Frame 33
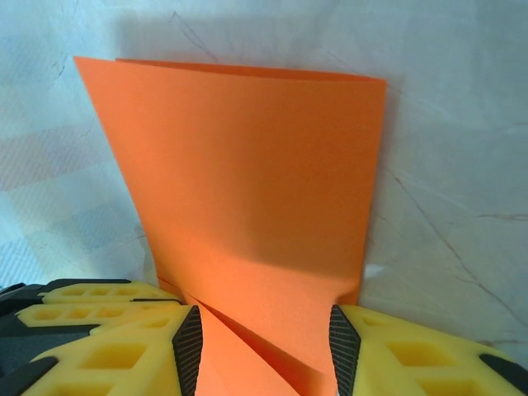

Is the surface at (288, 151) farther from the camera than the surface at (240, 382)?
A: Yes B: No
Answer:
B
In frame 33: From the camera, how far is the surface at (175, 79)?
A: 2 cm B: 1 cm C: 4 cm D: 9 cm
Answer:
D
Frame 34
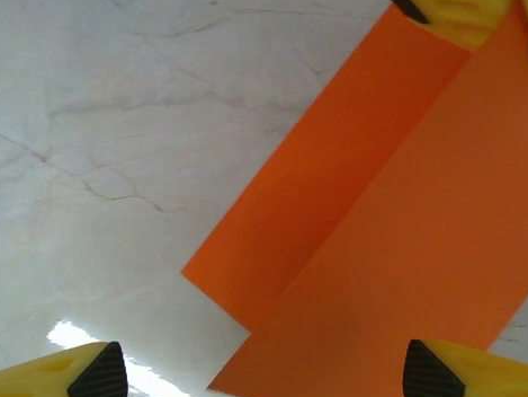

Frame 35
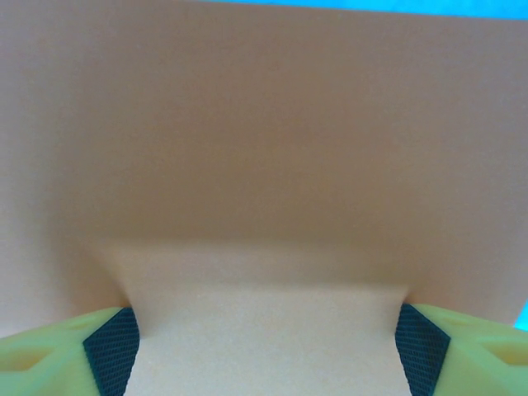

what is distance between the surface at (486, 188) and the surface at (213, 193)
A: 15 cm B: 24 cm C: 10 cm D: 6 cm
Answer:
D
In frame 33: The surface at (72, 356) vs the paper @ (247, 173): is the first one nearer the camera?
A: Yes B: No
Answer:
A
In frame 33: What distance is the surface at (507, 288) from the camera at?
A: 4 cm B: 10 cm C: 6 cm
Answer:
C
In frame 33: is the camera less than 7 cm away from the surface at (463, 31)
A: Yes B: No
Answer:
A
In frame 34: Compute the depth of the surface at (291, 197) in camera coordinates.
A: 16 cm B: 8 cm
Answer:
A
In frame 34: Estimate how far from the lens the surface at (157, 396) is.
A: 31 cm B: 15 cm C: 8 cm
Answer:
B
